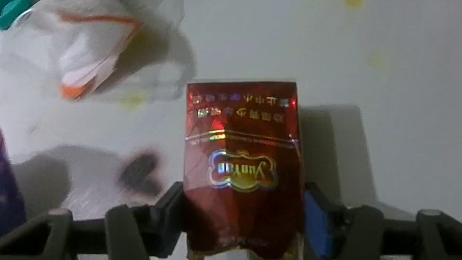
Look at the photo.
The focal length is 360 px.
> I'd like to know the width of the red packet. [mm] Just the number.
46
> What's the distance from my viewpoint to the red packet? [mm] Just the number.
132
